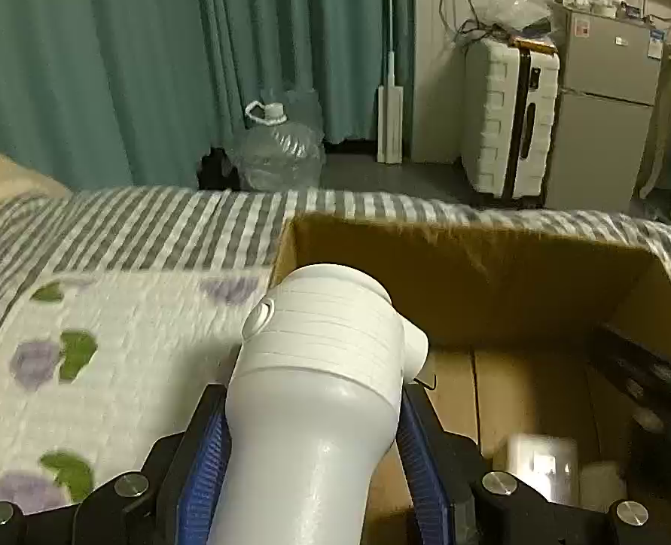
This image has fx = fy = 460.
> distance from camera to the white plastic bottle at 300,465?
About 0.09 m from the camera.
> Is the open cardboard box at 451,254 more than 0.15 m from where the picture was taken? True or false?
True
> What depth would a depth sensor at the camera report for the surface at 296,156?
Roughly 1.48 m.
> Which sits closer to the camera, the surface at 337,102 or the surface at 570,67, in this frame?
The surface at 570,67, by the look of it.
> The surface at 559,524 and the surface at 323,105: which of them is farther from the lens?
I think the surface at 323,105.
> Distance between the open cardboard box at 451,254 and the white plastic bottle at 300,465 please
Approximately 0.18 m.
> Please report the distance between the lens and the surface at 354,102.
2.06 m or so.
